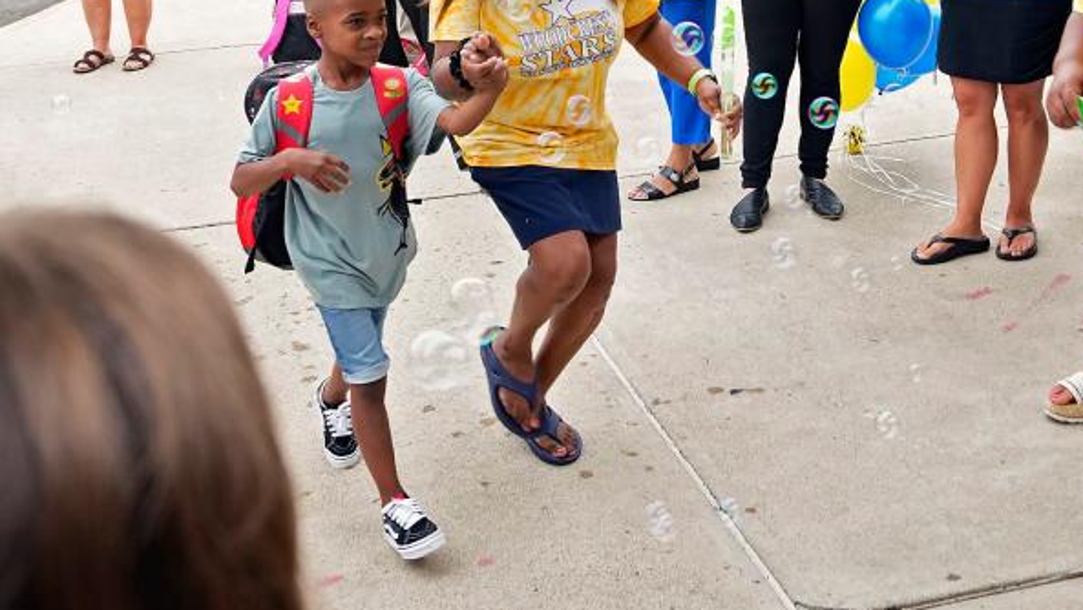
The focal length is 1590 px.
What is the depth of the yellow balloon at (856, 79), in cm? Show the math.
Edge pixels: (856, 36), (856, 111)
Physical span ~ 32.8 cm
Apparent span = 111 - 36 = 75 px
Depth = focal length * physical span / apparent span = 1590 * 32.8 / 75 = 695.4 cm
